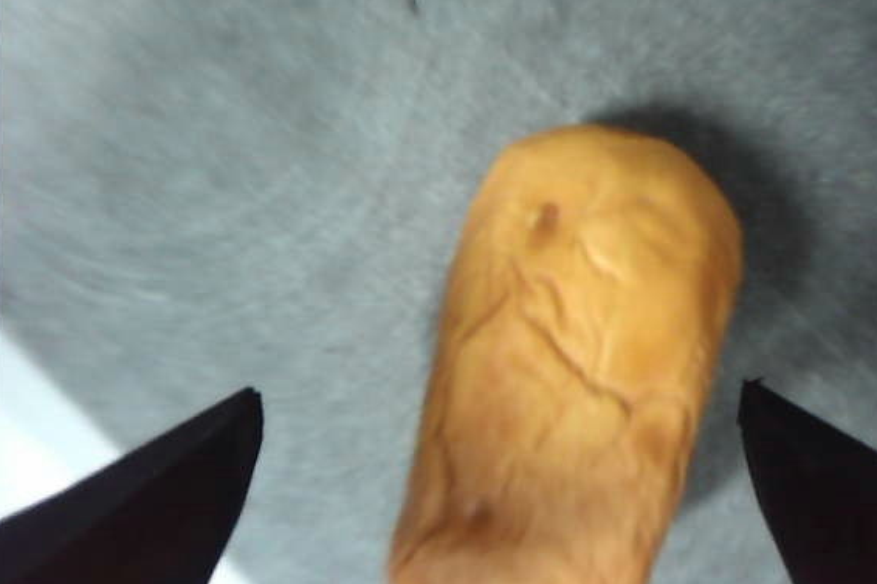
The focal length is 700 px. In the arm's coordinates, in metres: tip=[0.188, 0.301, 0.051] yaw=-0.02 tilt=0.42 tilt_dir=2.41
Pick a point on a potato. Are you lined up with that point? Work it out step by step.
Potato: pixel (574, 367)
Where the gripper would land: (506, 408)
Gap right in the picture ≈ 0.016 m
Gap up in the picture ≈ 0.014 m
Picture right, in the arm's axes = (cos(yaw), sin(yaw)) = (cos(-0.02), sin(-0.02)) = (1.000, -0.020)
Picture up, in the arm's axes = (-sin(yaw), cos(yaw)) = (0.020, 1.000)
Move = gap right · picture right + gap up · picture up = 0.016 · (1.000, -0.020) + 0.014 · (0.020, 1.000) = (0.016, 0.014) m
New position = tip + move = (0.188, 0.301) + (0.016, 0.014) = (0.204, 0.315) m
Length of the move = √(0.016² + 0.014²) = 0.021 m
Lined up (within 0.02 m)? 0.021 ≥ 0.02, so no
